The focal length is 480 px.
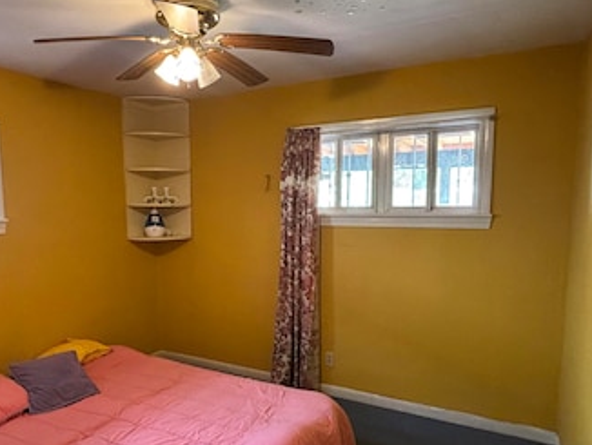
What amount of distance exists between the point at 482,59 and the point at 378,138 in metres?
0.78

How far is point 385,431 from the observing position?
10.8 feet

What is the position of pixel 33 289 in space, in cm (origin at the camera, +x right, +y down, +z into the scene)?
(-191, 48, 322)

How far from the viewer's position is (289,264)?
377 centimetres

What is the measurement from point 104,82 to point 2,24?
47.6 inches

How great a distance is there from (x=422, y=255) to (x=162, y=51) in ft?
7.29

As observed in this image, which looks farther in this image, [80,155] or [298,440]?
[80,155]

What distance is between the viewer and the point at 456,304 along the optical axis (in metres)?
3.43

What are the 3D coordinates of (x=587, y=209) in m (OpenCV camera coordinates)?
(1.36, -0.05, 2.56)

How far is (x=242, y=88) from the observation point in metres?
3.89

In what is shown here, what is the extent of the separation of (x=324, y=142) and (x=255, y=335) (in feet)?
5.60

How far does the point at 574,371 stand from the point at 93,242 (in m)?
3.31

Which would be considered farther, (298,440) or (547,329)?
(547,329)

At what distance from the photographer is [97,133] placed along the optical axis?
3765mm

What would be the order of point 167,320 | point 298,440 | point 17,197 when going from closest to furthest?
point 298,440, point 17,197, point 167,320

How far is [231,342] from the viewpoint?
13.9 feet

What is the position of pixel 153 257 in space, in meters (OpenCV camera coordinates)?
(-1.38, 0.33, 4.42)

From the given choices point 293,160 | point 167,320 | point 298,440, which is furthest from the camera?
point 167,320

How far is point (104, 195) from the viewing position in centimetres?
385

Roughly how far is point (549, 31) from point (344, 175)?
147 centimetres

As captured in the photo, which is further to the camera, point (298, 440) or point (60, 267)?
point (60, 267)

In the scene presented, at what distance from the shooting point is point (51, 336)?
3346 millimetres

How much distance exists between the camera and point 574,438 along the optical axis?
2.49 meters
